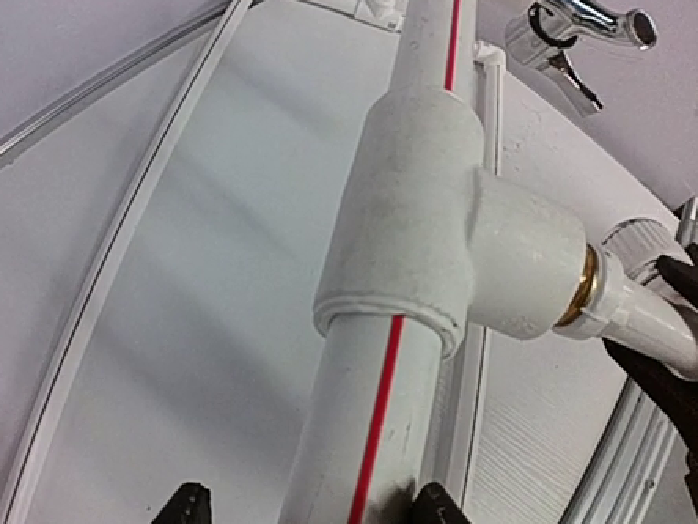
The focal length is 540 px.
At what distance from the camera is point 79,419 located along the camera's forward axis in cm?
42.7

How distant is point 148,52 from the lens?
639mm

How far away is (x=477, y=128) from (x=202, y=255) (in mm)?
432

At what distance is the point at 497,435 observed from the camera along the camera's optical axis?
523 millimetres

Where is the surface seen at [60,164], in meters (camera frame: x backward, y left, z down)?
(-0.529, 0.319, -0.106)

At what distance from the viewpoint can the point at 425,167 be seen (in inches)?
4.81

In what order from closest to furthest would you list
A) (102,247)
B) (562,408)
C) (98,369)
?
1. (98,369)
2. (102,247)
3. (562,408)

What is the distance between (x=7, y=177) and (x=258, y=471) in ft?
1.353

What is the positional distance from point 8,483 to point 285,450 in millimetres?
252

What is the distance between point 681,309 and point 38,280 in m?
0.524

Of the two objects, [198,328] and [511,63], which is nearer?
[198,328]

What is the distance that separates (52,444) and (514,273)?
44.6 cm

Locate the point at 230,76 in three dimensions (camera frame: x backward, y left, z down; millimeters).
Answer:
(-638, 149, -234)

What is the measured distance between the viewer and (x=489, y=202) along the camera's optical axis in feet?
0.399

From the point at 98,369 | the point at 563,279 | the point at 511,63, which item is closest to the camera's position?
the point at 563,279

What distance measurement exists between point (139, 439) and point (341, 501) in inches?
16.06

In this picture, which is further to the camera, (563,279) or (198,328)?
(198,328)

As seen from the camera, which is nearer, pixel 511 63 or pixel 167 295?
pixel 167 295

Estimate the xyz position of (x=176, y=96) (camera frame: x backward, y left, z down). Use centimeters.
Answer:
(-58.8, 20.2, -19.3)

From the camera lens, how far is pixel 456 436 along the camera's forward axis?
50.6cm

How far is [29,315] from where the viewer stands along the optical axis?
45.4 centimetres

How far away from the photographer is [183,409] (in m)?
0.458

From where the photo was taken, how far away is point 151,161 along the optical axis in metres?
0.542
